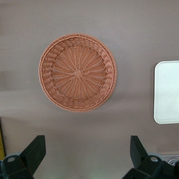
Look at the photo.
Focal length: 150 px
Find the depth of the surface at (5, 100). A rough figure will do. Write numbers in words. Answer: twenty-five inches
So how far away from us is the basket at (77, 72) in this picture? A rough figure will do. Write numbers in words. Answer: twenty-three inches
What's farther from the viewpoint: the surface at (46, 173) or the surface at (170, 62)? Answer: the surface at (46, 173)
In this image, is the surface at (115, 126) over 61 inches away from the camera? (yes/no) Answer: no
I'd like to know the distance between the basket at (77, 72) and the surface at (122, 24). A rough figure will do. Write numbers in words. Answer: ten inches
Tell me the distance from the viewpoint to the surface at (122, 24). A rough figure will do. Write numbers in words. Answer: twenty-two inches
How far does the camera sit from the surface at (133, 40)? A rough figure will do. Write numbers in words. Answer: twenty-two inches
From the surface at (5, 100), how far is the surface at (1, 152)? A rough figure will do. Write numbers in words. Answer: nine inches
